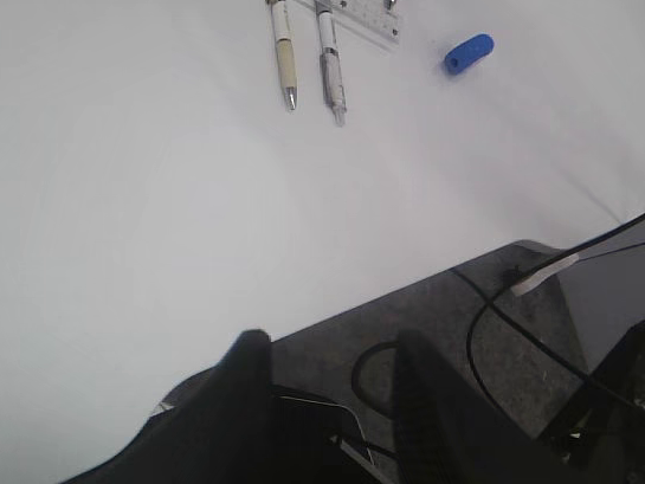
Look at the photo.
Input: Please determine whether the point at (x=618, y=147) is closer to the camera than the ruler at (x=359, y=7). (Y/N)
Output: N.
Input: Can you measure the ruler at (x=359, y=7) to the point at (x=289, y=108)? Round it. Spell it out.
Output: Thirteen centimetres.
Input: Which of the point at (x=475, y=68) and the point at (x=279, y=311) is the camera farther from?
Output: The point at (x=475, y=68).
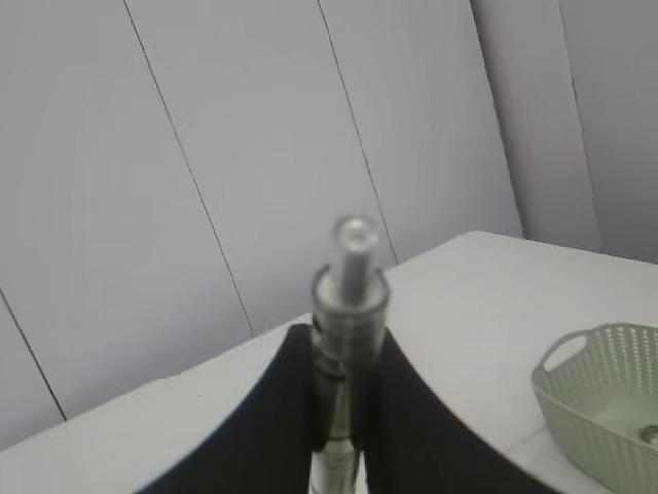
Input: Please determine whether the point at (x=109, y=248) is closer to the camera than the pen at (x=350, y=308). (Y/N)
Output: N.
Input: Can you measure the pen at (x=350, y=308) to the point at (x=475, y=244)? Round it. Spell it out.
Output: One hundred fourteen centimetres.
Input: Which of the point at (x=475, y=244) and the point at (x=527, y=305) is the camera farther from?
Output: The point at (x=475, y=244).
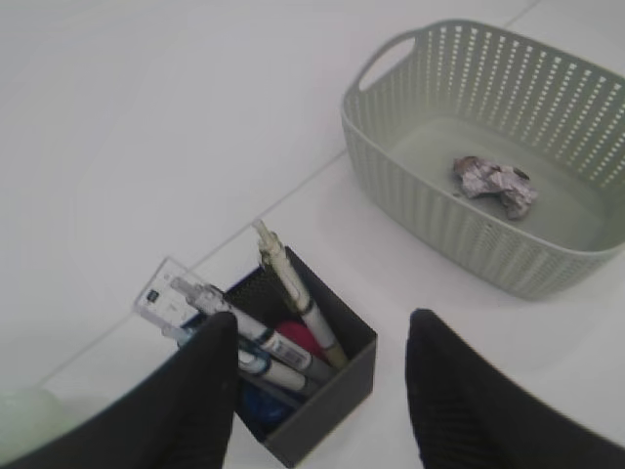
Input: Please determine whether the point at (x=103, y=338) is closer to the camera than the point at (x=163, y=405). (Y/N)
Output: N.
Input: Can you measure the point at (x=121, y=248) to the point at (x=103, y=338)? Round it. Spell it out.
Output: Eight centimetres.
Input: Which of the point at (x=8, y=191) and the point at (x=229, y=267) is the camera farther from?
Output: The point at (x=8, y=191).
